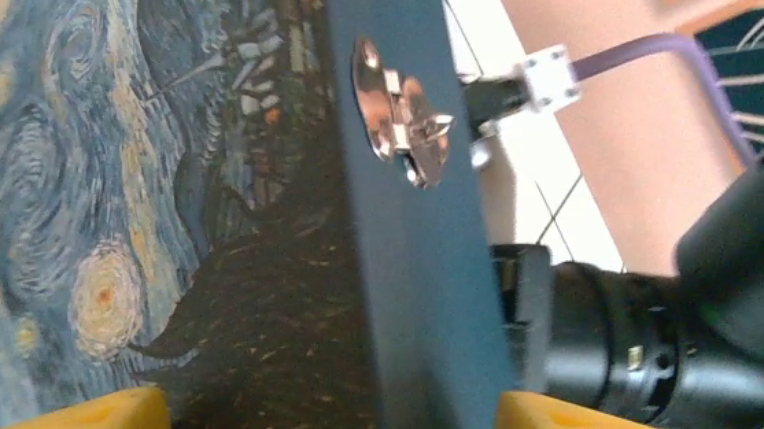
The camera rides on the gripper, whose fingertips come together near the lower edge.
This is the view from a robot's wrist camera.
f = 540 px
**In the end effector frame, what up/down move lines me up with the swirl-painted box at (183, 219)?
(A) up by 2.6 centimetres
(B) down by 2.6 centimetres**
(A) up by 2.6 centimetres

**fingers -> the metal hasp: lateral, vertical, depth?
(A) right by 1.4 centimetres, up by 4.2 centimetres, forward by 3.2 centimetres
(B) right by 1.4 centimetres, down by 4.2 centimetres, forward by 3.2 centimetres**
(A) right by 1.4 centimetres, up by 4.2 centimetres, forward by 3.2 centimetres

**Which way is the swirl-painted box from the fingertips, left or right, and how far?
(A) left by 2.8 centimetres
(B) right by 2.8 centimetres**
(A) left by 2.8 centimetres

